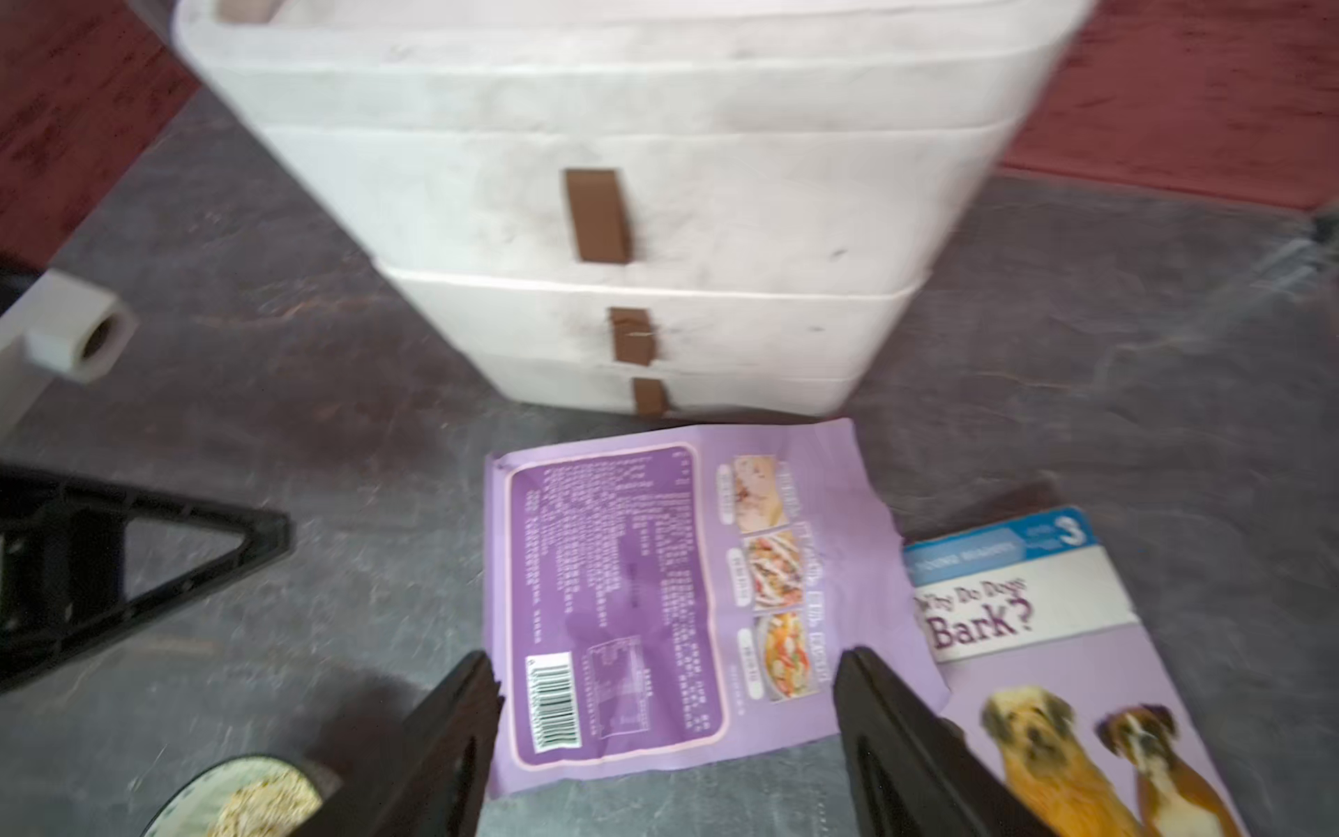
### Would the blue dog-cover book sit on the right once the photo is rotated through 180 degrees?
no

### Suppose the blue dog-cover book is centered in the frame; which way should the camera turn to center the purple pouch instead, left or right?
left

